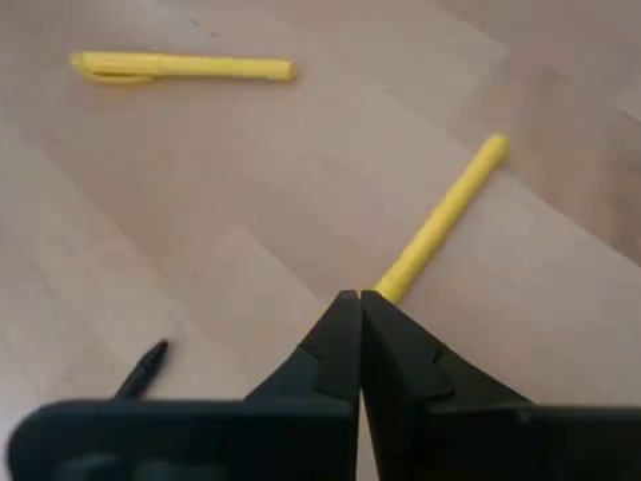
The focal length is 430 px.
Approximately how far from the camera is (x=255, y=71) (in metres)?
0.22

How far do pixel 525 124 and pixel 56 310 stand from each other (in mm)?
254

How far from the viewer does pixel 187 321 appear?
213 millimetres

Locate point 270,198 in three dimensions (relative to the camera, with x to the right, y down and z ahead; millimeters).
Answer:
(-25, -21, 212)

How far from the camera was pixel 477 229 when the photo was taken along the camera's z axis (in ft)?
0.60

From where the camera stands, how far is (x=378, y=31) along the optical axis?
0.696 feet

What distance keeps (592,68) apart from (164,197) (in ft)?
0.69

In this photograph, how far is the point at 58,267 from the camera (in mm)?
240

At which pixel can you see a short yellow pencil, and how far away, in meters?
(441, 221), 0.184 meters

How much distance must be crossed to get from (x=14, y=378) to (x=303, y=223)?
0.18 m

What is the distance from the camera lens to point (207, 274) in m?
0.21

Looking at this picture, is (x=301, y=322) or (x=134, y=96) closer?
(x=301, y=322)

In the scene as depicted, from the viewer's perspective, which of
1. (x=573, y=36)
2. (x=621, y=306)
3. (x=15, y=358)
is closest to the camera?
(x=621, y=306)

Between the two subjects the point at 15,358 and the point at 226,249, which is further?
the point at 15,358

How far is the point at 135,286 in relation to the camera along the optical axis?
22.4 centimetres

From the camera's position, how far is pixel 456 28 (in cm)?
20.2

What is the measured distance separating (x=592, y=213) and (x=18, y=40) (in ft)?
1.14

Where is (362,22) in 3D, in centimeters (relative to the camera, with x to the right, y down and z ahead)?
(2.1, -10.9, 21.5)
